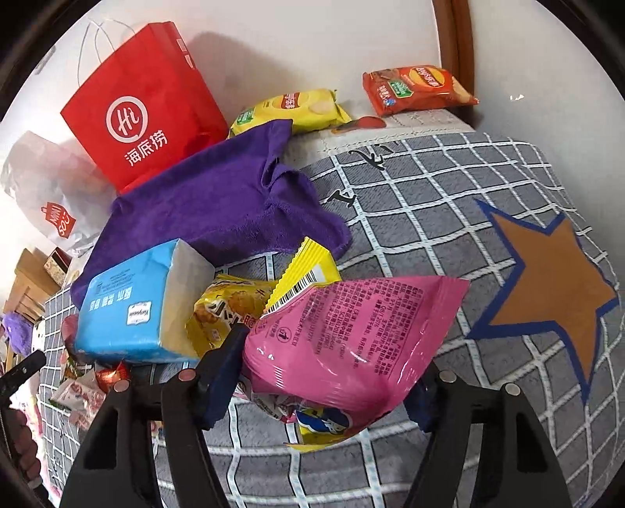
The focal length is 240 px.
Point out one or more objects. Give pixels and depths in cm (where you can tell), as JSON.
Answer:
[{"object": "plastic bag", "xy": [47, 195]}, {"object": "towel", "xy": [218, 203], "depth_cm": 26.1}, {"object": "tissue pack", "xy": [133, 305], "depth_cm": 13.3}, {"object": "paper bag", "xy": [136, 113]}]

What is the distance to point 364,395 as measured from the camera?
77mm

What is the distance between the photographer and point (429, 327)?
80 millimetres

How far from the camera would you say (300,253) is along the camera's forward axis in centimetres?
13.0

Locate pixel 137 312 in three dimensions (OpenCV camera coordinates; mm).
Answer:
(-124, 32, 129)

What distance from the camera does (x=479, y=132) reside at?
233mm

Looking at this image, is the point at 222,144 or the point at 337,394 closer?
the point at 337,394

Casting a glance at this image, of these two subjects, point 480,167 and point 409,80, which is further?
point 409,80

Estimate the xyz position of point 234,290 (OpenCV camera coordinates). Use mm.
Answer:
(-50, 15, 137)

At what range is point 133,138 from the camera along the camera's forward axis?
0.26 metres

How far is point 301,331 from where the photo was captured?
0.288ft

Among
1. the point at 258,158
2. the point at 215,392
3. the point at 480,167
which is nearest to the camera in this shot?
the point at 215,392

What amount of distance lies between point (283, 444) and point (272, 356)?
0.08 m

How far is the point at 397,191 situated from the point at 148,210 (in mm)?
374

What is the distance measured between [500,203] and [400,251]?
12.2 cm

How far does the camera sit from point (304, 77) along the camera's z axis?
0.34 m

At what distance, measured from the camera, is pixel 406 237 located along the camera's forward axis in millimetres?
177
